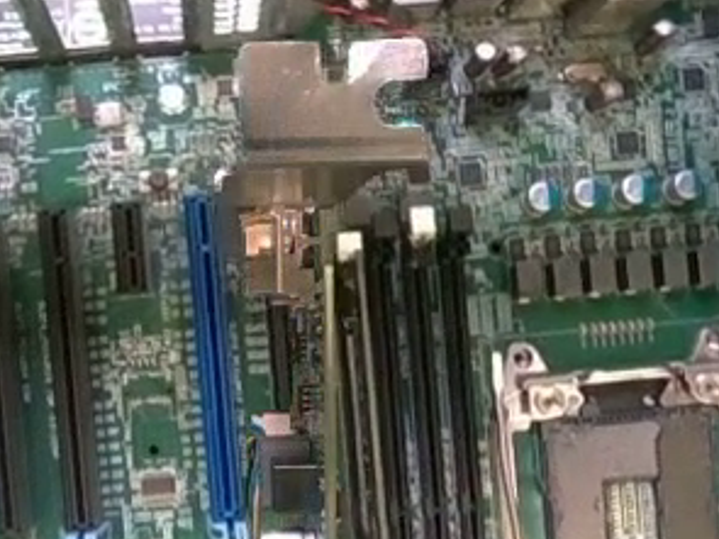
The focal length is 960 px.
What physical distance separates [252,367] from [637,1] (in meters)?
0.138

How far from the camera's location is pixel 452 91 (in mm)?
288

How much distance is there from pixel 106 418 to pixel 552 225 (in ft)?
0.455

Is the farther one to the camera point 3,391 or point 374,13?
point 374,13

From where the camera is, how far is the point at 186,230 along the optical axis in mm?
265

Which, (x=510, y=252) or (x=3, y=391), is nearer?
(x=3, y=391)

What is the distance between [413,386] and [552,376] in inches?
1.52

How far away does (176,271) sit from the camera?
27.1 cm

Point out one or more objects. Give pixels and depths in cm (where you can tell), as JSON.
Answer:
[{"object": "gpu", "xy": [330, 493]}, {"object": "empty processor socket", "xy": [634, 506], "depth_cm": 28.3}]

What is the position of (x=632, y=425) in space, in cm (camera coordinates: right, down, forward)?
(7.6, 4.5, 28.4)

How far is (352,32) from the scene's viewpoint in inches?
11.25

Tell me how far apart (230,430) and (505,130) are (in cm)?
11.6

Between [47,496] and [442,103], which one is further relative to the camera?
[442,103]

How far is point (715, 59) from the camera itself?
11.88 inches

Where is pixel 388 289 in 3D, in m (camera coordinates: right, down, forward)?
(0.007, 0.006, 0.273)

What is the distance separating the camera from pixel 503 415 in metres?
0.279

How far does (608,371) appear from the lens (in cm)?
28.0

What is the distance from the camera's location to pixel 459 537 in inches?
10.77
